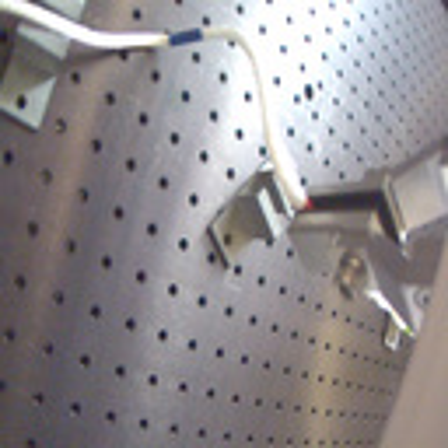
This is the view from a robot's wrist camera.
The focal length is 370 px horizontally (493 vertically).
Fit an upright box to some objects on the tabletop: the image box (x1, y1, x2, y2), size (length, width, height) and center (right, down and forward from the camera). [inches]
1. metal bracket: [210, 164, 294, 266]; [2.9, 1.6, 1.1]; [1.0, -0.2, 10.6] in

